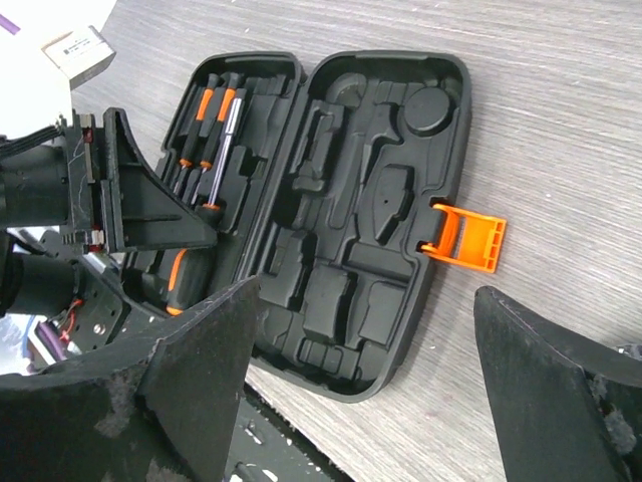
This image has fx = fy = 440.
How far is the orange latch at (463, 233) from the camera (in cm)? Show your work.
Real span ≈ 3.8 cm
Endpoints: (456, 264), (469, 211)
Span in pixels = √((469 − 456)² + (264 − 211)²) = 55 px
Depth = focal length × real span ÷ span in pixels = 440 × 3.8 ÷ 55 = 30.4 cm
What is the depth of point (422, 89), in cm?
32.6
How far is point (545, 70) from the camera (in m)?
0.307
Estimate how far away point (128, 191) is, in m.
0.304
